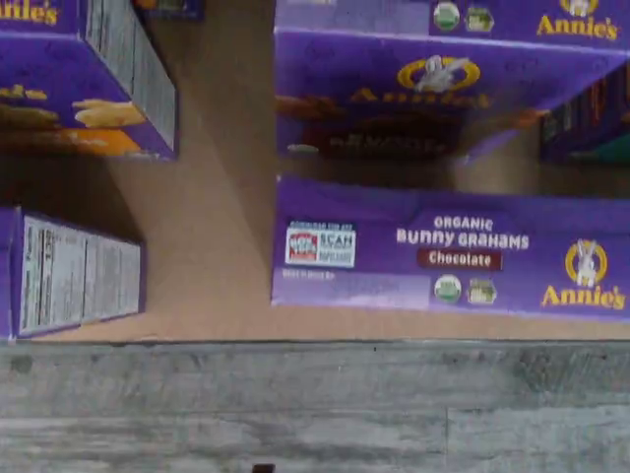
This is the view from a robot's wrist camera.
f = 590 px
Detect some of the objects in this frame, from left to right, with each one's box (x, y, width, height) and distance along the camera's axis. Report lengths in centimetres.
1. purple snack box: [0, 0, 177, 160]; 24.8 cm
2. purple snack box: [0, 207, 146, 133]; 24.1 cm
3. brown cardboard sheet: [0, 0, 630, 341]; 41.0 cm
4. purple snack box: [272, 177, 358, 144]; 21.1 cm
5. purple snack box: [275, 0, 355, 160]; 25.8 cm
6. purple snack box: [540, 63, 90, 101]; 35.9 cm

